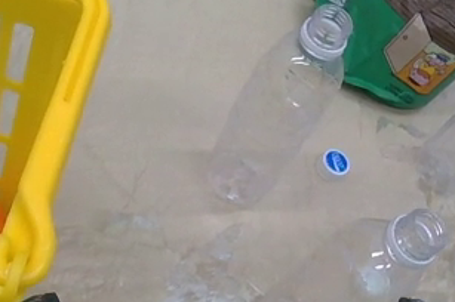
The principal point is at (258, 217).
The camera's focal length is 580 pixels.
Operator: Locate the bottle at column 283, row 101 in 3D relative to the camera. Output x, y, z in inches, where the axes are x right, y forward, z up.
Robot: 0.7, 15.8, 3.2
